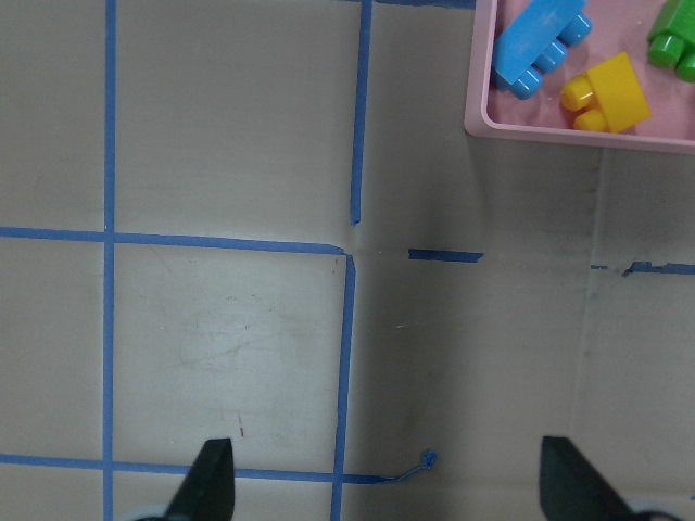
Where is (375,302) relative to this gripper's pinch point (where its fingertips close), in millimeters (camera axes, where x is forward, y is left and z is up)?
(345, -12, 18)

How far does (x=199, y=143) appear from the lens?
0.487 m

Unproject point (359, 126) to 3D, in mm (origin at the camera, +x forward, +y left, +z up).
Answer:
(485, -9, 131)

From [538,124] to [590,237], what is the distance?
0.123 m

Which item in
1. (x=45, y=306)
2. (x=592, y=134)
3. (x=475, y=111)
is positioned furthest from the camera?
(x=45, y=306)

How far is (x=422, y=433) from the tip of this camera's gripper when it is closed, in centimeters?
38.6

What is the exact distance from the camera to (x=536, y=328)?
50.9 cm

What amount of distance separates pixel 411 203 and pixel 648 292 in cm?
25.6

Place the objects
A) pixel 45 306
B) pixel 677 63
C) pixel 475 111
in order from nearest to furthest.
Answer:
pixel 475 111 < pixel 677 63 < pixel 45 306

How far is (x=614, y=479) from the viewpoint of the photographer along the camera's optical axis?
0.529 meters

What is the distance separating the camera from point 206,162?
0.489 m

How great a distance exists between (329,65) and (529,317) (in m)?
0.316

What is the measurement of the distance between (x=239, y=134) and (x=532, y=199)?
0.292 metres

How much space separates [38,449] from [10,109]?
13.62 inches

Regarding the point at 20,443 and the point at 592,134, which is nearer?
the point at 592,134

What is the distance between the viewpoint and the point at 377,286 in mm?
503

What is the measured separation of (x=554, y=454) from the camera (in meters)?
0.135

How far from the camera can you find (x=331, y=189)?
1.614 ft

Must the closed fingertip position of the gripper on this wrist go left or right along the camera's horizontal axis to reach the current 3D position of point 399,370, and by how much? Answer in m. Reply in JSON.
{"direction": "right", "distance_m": 0.037}

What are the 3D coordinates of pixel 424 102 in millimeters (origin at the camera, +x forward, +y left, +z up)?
(482, -71, 153)

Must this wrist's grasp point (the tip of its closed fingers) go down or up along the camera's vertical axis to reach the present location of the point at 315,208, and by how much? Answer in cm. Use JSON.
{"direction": "up", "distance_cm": 11.0}

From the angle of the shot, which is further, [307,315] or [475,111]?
[307,315]

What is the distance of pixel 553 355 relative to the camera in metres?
0.513

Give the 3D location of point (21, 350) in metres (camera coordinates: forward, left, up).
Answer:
(0.510, 0.334, -0.089)

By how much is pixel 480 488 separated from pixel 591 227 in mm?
293

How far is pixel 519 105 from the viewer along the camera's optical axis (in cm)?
48.0

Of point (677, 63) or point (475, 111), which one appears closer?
point (475, 111)
